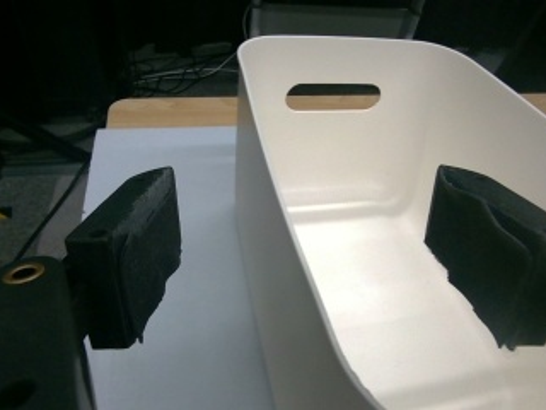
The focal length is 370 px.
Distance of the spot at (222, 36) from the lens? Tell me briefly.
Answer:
That's 1.836 metres.
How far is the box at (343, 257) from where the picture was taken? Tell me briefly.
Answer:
It's about 0.315 metres away.
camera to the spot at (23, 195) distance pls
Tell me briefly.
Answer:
Roughly 1.183 metres from the viewpoint.
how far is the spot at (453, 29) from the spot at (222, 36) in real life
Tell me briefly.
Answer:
1.066 metres
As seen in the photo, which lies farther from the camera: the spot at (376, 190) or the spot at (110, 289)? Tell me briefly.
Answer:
The spot at (376, 190) is farther.
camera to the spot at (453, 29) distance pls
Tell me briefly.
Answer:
Depth: 1.599 metres.
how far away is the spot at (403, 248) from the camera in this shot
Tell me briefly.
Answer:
Estimated at 0.328 metres.
